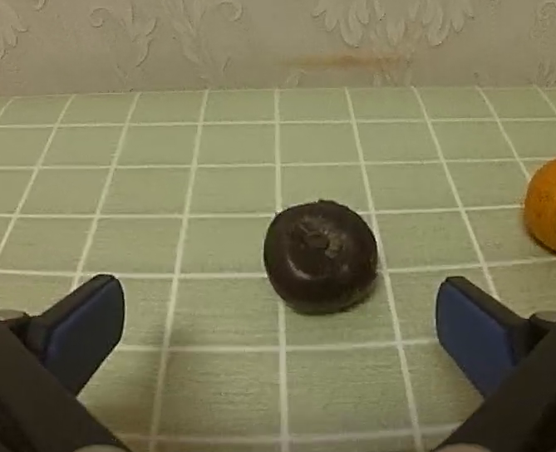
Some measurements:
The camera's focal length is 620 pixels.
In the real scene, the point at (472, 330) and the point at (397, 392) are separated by 6.4 centimeters, point to point.
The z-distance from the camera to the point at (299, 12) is 33.8 centimeters.
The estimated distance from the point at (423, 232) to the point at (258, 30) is 16.8 centimeters.
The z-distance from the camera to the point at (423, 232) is 24.3 centimeters.
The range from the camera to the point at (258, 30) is 34.4 centimeters.
